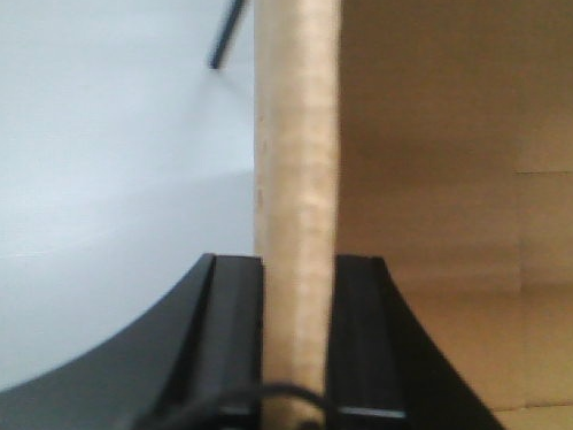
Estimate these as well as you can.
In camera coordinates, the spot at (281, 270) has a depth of 9.7 centimetres.
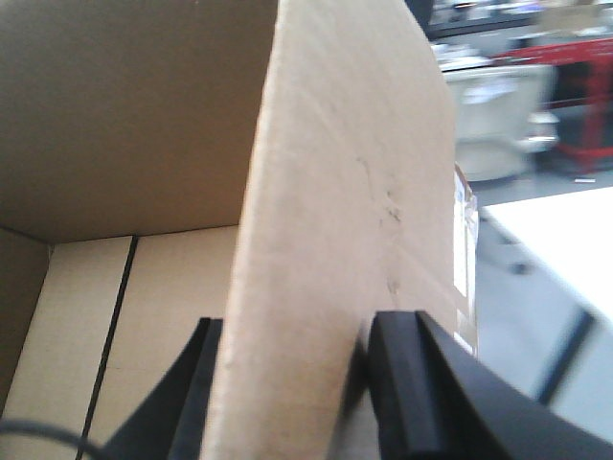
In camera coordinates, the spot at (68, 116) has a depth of 26.3 centimetres.
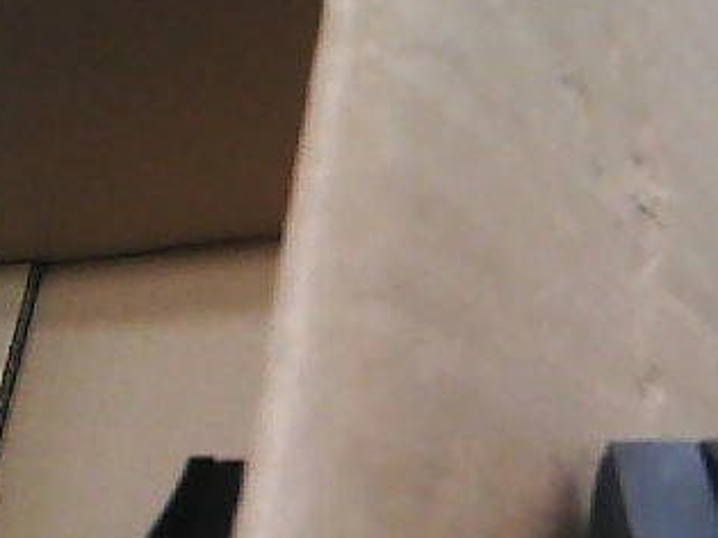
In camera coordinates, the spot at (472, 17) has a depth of 10.2 centimetres.
